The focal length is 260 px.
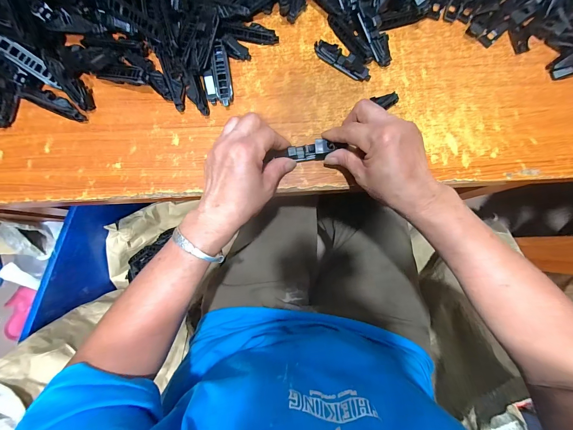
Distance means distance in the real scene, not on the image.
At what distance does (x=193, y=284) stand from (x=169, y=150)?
17.4 cm

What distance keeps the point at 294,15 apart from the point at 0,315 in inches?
49.46

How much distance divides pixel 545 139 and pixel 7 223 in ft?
3.770

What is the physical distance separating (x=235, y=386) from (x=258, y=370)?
28 millimetres

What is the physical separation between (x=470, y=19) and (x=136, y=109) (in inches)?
17.98

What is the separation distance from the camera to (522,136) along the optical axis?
340 millimetres

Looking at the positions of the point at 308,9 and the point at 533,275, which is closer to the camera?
the point at 533,275

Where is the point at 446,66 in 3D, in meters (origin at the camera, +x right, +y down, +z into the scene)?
(0.212, -0.196, 0.350)

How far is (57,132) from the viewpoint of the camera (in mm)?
335

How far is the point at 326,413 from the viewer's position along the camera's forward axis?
242 mm

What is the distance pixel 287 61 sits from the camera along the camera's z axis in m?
0.351

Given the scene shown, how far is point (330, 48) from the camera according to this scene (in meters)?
0.337

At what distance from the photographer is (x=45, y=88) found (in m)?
0.332

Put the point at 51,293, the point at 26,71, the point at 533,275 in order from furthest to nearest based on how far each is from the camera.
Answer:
the point at 51,293 > the point at 26,71 > the point at 533,275

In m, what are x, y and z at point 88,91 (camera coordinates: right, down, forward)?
(-0.256, -0.160, 0.342)

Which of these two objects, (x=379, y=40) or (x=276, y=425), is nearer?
(x=276, y=425)

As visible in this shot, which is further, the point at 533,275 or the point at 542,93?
the point at 542,93

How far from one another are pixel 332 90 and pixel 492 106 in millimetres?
209

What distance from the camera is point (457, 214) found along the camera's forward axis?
24.9cm

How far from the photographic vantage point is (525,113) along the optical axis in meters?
0.341

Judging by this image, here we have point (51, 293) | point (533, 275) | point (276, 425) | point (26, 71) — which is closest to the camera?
point (276, 425)

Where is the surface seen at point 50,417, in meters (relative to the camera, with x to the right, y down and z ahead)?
(-0.182, 0.156, 0.204)

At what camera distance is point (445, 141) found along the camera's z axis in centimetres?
33.9
